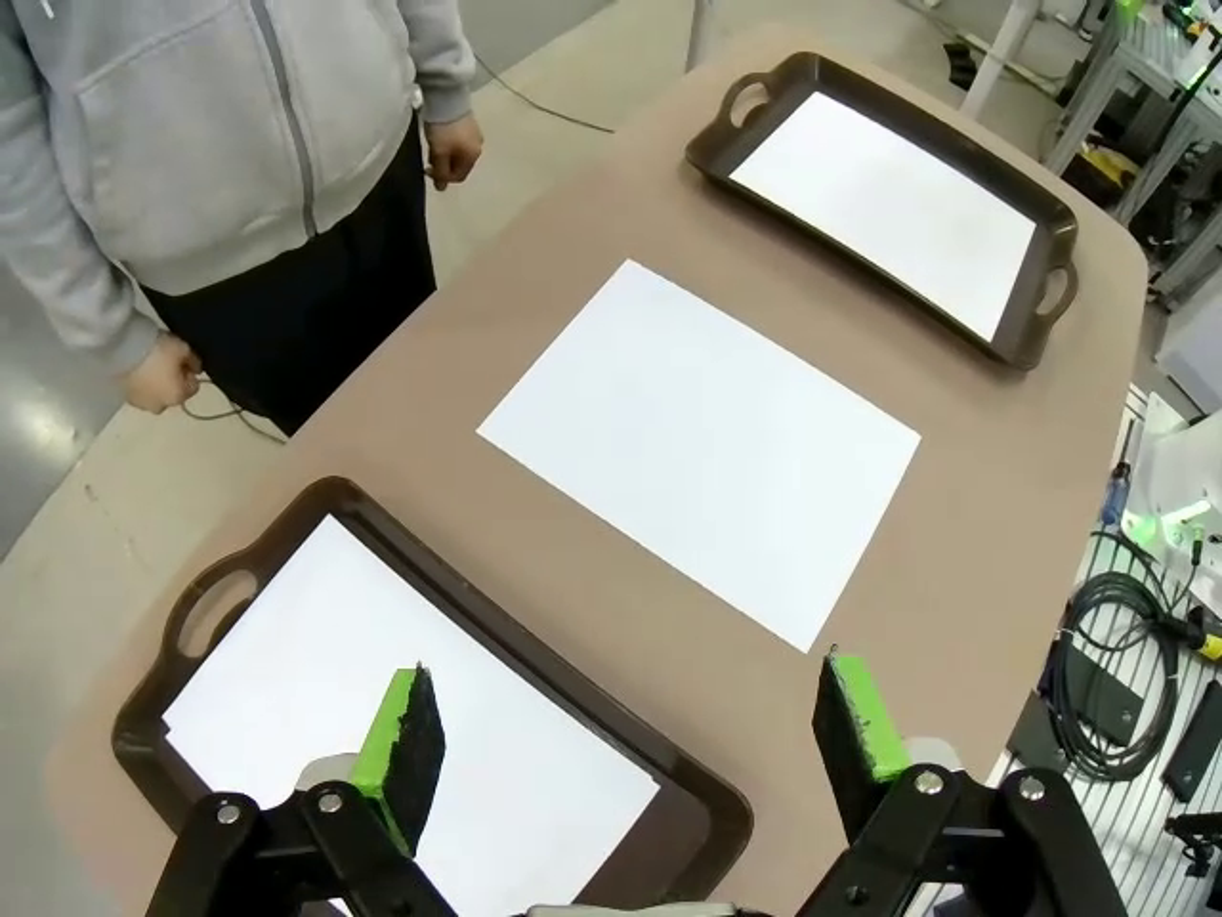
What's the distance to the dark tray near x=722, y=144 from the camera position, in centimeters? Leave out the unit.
63.9
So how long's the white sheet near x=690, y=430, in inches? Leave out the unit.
11.8
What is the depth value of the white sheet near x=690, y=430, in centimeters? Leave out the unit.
53.5
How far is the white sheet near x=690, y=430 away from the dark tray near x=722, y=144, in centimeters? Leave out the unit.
32.9
